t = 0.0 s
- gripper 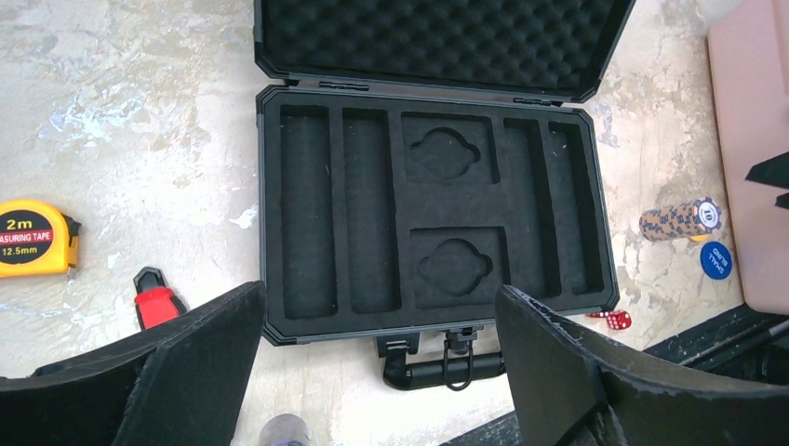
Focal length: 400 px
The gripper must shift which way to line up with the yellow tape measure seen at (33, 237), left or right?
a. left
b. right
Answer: a
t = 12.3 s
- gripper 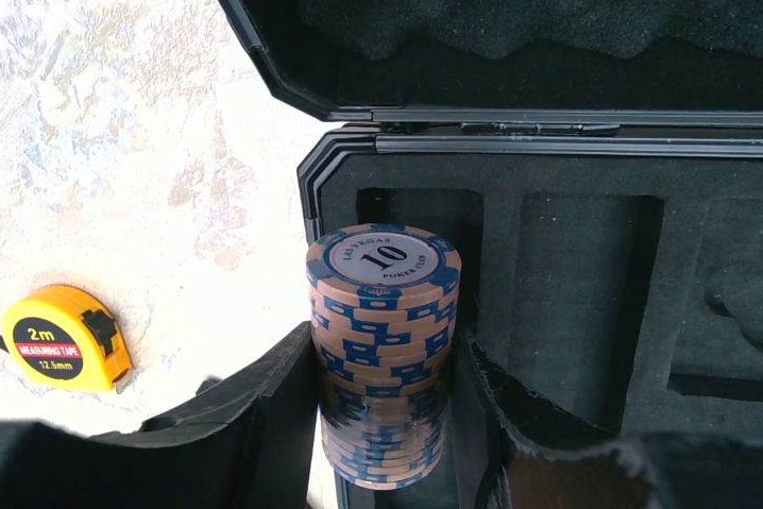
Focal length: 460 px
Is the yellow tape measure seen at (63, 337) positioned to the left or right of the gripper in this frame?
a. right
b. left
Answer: b
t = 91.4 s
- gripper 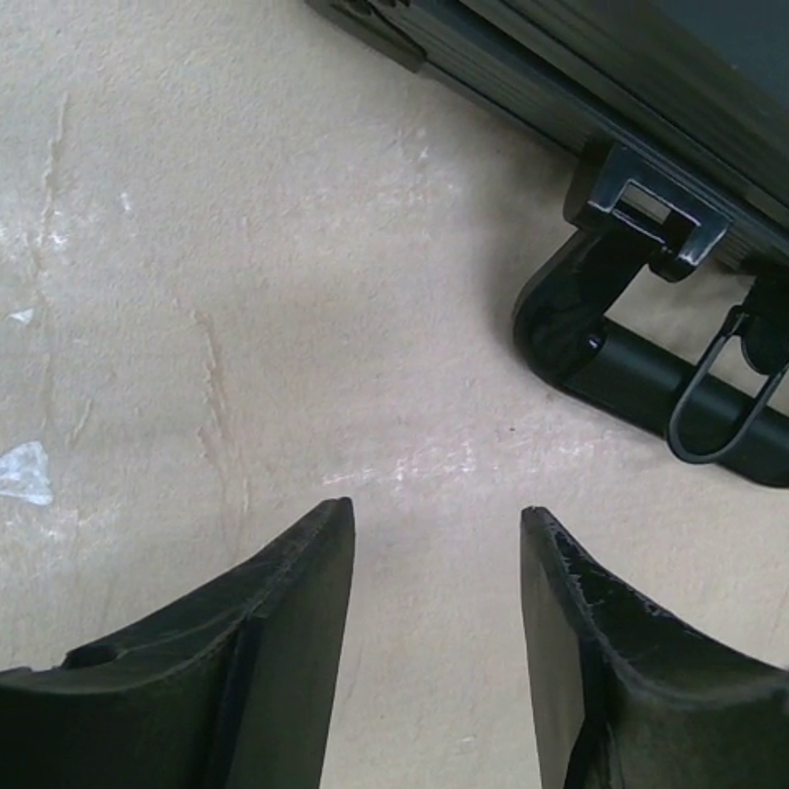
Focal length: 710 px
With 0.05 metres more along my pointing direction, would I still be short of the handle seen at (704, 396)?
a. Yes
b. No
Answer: a
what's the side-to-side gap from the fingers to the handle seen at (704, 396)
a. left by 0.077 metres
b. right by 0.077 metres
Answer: b
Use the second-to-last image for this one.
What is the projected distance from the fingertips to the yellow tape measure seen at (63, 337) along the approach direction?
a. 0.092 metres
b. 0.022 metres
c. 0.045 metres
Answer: c
